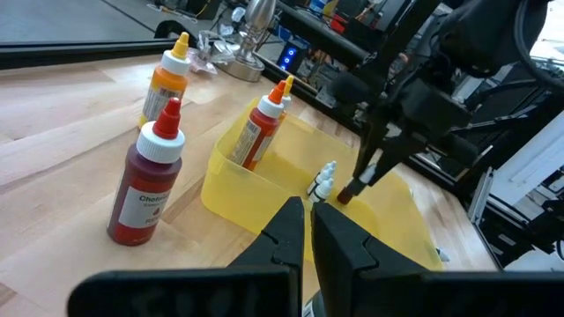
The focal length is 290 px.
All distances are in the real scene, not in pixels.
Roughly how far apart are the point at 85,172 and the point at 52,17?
2541mm

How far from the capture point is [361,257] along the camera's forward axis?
0.208 ft

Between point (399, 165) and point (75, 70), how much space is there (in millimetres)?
717

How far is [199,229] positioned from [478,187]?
0.752 meters

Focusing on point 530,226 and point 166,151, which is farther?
point 530,226

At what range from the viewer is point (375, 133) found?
33.8 cm

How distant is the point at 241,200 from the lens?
283 mm

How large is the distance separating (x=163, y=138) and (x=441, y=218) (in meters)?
0.612

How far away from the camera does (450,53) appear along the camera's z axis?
0.908ft

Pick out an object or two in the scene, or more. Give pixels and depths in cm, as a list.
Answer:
- small dark dropper bottle (346, 194): 40.0 cm

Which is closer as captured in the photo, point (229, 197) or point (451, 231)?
point (229, 197)

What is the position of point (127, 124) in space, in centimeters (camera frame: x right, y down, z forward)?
(-18.9, -4.4, 34.0)

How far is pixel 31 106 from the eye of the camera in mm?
289

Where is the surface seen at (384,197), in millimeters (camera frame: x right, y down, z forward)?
(150, 54, 426)

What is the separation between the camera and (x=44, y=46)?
0.352m

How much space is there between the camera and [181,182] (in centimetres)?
31.4

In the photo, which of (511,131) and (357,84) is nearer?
(357,84)

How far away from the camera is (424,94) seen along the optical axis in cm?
28.2
